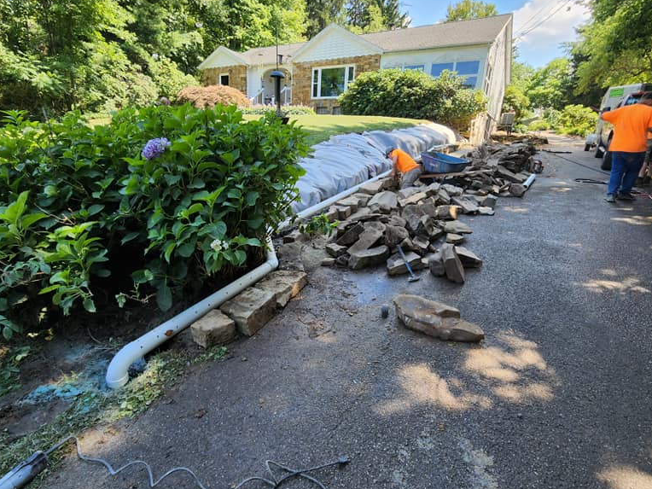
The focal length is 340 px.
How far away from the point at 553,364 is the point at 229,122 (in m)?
3.15

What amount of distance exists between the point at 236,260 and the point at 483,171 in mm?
6867

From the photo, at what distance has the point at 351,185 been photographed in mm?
6480

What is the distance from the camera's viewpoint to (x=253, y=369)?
2406mm

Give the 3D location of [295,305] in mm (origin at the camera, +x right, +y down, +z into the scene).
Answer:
(-285, 561, 3190)

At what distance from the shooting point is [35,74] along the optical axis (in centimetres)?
1358

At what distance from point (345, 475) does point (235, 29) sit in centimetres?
3297

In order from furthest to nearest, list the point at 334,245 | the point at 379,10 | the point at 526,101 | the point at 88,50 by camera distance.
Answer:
1. the point at 379,10
2. the point at 526,101
3. the point at 88,50
4. the point at 334,245

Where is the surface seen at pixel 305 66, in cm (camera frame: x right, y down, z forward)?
(-139, -1167, 2219)

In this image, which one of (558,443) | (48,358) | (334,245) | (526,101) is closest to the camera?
(558,443)

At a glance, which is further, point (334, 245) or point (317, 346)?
point (334, 245)

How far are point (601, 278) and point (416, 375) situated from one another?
2.74 meters

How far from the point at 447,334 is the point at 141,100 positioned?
20721mm

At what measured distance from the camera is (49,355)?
8.06ft

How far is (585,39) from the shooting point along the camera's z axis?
20.8 m

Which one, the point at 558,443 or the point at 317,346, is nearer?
the point at 558,443

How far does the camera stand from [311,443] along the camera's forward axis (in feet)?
6.13

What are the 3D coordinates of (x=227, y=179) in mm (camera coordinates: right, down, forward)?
(-742, -490, 2547)

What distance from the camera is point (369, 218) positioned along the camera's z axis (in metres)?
4.63

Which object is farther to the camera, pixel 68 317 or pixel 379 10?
pixel 379 10

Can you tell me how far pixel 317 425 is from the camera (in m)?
1.98

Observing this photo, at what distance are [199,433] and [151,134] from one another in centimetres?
221

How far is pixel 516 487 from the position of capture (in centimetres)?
163
